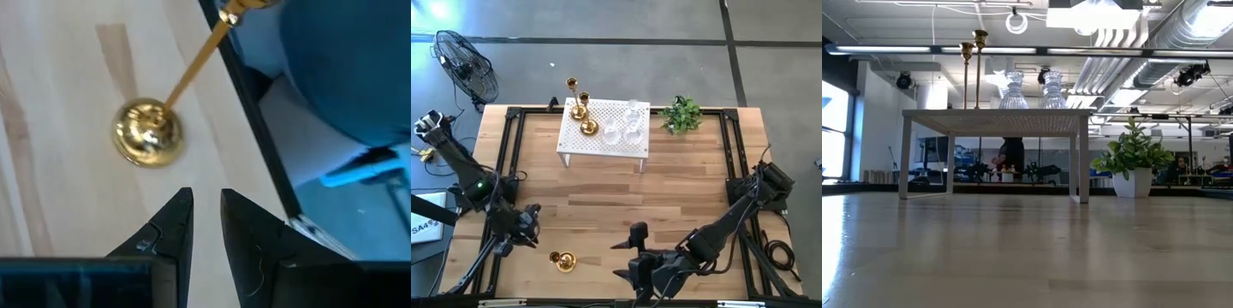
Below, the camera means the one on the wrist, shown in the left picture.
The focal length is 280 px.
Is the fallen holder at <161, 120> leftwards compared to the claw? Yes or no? Yes.
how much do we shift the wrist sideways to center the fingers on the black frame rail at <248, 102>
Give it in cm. Right 6.7 cm.
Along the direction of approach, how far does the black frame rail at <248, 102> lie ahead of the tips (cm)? 22.6 cm.
